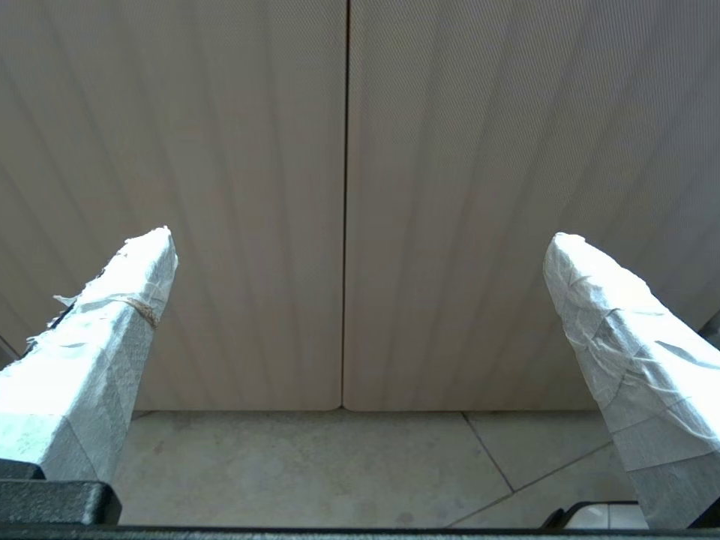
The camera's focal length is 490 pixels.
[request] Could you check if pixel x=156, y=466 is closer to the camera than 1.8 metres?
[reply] Yes.
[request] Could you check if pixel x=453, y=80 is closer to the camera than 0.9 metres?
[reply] Yes.
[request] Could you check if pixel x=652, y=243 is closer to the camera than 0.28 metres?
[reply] No.
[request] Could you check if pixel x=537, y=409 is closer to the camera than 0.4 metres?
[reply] No.
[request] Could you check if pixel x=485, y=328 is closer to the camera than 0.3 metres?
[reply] No.
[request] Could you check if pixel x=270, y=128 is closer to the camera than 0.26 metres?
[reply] No.
